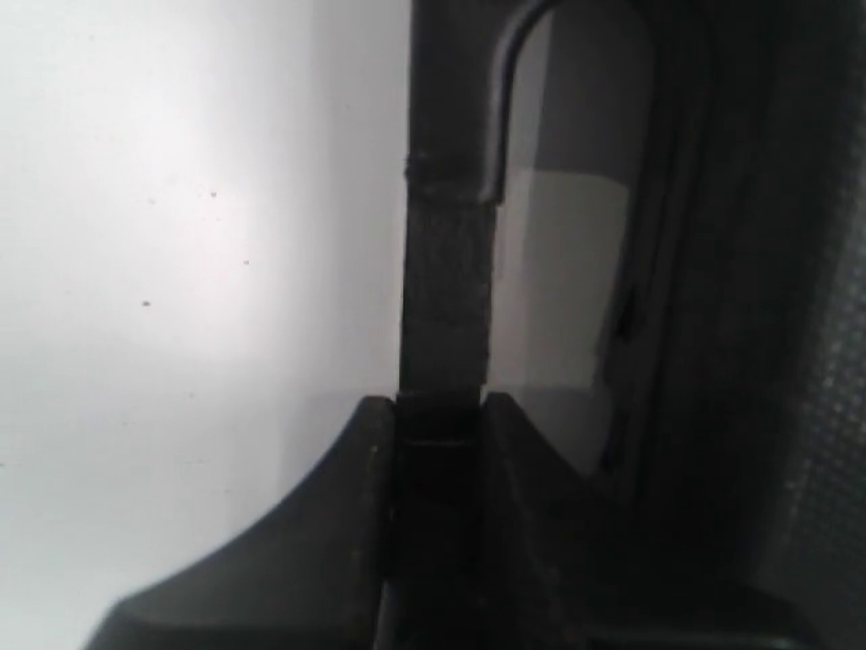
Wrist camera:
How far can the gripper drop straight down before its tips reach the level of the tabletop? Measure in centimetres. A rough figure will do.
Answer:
3 cm
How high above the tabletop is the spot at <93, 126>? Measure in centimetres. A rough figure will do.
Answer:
0 cm
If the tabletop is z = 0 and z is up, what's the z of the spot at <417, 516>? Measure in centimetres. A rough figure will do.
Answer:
4 cm
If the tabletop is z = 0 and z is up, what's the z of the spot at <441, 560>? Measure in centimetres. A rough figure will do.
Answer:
4 cm
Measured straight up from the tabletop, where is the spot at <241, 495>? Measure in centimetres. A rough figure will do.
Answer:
0 cm
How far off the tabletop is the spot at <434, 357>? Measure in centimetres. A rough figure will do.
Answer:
3 cm
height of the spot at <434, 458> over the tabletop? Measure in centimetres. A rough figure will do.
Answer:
3 cm
